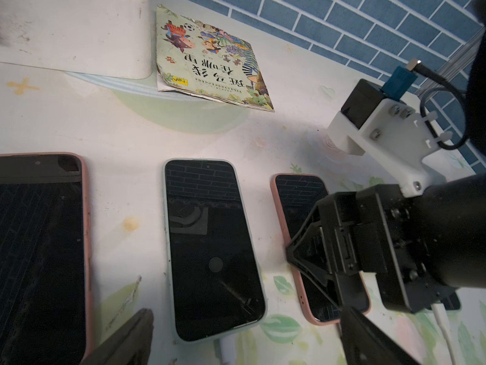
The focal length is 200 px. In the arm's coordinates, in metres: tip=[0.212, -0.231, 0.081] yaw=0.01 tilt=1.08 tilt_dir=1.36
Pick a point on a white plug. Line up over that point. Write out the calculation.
White plug: at (227, 346)
Where the gripper would land: (212, 319)
Gap right in the image ≈ 0.014 m
Gap up in the image ≈ -0.015 m
Image right, in the arm's axes = (cos(yaw), sin(yaw)) = (cos(0.01), sin(0.01)) = (1.000, 0.010)
Image up, in the arm's axes = (-sin(yaw), cos(yaw)) = (-0.010, 1.000)
Move = gap right · image right + gap up · image up = 0.014 · (1.000, 0.010) + (-0.015) · (-0.010, 1.000) = (0.014, -0.015) m
New position = tip + move = (0.212, -0.231) + (0.014, -0.015) = (0.226, -0.246) m
Distance to move = √(0.014² + (-0.015)²) = 0.021 m
Lined up to begin with (within 0.02 m)? 0.021 ≥ 0.02, so no
